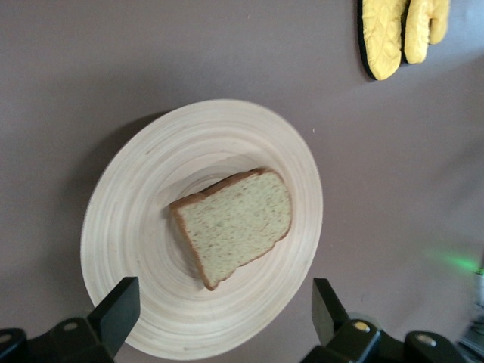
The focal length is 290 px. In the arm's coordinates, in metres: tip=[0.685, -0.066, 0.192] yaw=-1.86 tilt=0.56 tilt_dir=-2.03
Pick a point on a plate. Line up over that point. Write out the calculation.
Plate: at (202, 143)
Spot straight below the gripper: (148, 219)
Offset right in the image ≈ 0.063 m
Offset up in the image ≈ 0.080 m
Image right, in the arm's axes = (cos(yaw), sin(yaw)) = (cos(-1.86), sin(-1.86)) = (-0.285, -0.958)
Image up, in the arm's axes = (-sin(yaw), cos(yaw)) = (0.958, -0.285)
Move = offset right · image right + offset up · image up = 0.063 · (-0.285, -0.958) + 0.080 · (0.958, -0.285) = (0.059, -0.083) m
Target = tip + move = (0.685, -0.066) + (0.059, -0.083) = (0.744, -0.149) m
Length of the move = √(0.059² + (-0.083)²) = 0.102 m
Already lined up (within 0.02 m)? 0.102 ≥ 0.02, so no
